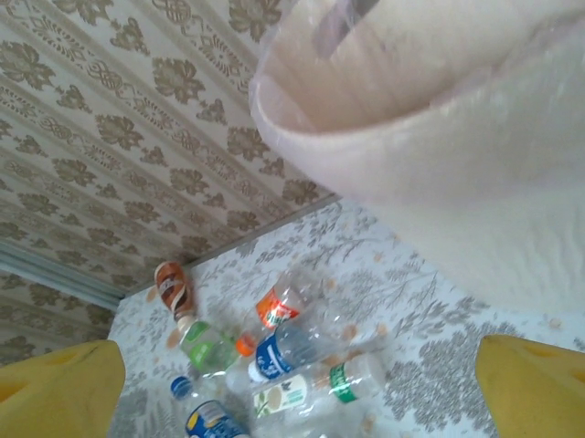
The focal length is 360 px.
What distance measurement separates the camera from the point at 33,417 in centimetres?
6.4

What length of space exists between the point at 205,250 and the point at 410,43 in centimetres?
59.9

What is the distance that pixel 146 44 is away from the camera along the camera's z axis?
0.433m

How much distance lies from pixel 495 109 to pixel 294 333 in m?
0.364

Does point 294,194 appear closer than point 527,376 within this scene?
No

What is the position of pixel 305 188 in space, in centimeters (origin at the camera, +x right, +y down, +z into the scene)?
(1.9, -5.3, 62.8)

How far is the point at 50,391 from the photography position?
68 millimetres

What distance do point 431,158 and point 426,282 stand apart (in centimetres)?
30.8

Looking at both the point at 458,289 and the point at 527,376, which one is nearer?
the point at 527,376

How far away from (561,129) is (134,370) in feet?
2.608

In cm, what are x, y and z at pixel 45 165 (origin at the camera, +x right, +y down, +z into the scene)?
(-42.3, -9.0, 59.7)

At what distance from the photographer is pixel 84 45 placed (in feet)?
1.425

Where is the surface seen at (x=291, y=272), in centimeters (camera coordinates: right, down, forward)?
(-0.6, 8.6, 57.3)

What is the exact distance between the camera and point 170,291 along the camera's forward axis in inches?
26.83

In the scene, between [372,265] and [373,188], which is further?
[372,265]

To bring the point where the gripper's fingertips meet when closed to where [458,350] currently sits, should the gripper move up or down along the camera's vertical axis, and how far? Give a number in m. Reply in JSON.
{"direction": "down", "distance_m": 0.101}

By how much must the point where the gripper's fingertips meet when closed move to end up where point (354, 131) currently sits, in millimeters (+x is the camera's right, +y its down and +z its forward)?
(26, -76, 72)

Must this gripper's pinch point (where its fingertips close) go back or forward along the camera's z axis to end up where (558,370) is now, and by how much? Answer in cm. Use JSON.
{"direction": "back", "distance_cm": 2.4}

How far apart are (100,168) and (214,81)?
10.87 inches

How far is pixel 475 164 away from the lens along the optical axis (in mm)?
146

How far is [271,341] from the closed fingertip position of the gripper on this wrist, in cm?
36.8

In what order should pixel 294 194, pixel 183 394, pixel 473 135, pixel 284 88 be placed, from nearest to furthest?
1. pixel 473 135
2. pixel 284 88
3. pixel 183 394
4. pixel 294 194

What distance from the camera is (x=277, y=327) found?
485 millimetres

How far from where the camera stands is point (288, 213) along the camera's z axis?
68.1cm

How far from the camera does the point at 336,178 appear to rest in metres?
0.196

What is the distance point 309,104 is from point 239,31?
0.640 ft

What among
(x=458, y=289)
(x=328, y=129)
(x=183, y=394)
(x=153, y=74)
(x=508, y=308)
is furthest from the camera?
(x=183, y=394)
